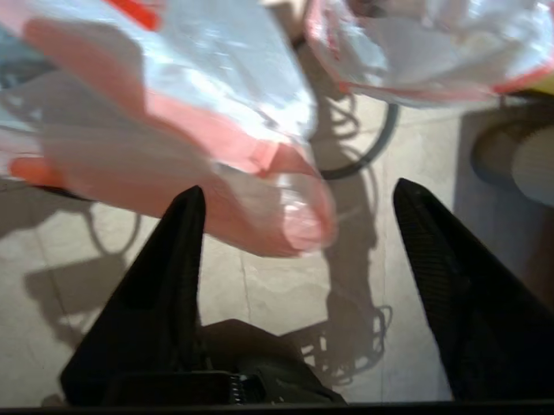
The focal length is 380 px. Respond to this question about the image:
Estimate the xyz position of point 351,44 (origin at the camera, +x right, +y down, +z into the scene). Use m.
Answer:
(0.107, -0.237, 0.550)

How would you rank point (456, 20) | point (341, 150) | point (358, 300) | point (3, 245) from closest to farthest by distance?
point (456, 20), point (3, 245), point (341, 150), point (358, 300)

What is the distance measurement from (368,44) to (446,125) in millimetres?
308

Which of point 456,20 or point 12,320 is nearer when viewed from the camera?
point 456,20

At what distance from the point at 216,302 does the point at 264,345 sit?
14.1 cm

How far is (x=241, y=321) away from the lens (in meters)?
0.725

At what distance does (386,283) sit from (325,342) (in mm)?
185

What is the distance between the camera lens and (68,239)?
57.1cm

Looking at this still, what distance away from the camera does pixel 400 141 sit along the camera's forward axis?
72.8 cm

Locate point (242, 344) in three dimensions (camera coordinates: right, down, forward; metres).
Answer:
(-0.067, 0.267, 0.722)

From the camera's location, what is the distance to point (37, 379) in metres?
0.617

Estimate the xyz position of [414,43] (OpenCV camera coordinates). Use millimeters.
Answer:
(168, -202, 467)

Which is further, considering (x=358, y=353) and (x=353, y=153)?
(x=358, y=353)

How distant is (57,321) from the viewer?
0.602 metres

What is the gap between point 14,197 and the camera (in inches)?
20.79

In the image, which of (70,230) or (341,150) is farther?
(341,150)

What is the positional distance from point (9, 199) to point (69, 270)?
138mm

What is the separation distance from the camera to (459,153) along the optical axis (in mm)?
790

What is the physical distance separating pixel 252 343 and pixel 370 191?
1.239ft

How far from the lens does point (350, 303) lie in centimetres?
80.2

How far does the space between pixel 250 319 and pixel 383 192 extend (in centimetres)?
36.3

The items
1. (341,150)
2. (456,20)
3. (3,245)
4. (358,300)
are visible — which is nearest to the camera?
(456,20)

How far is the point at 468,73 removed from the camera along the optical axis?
389mm
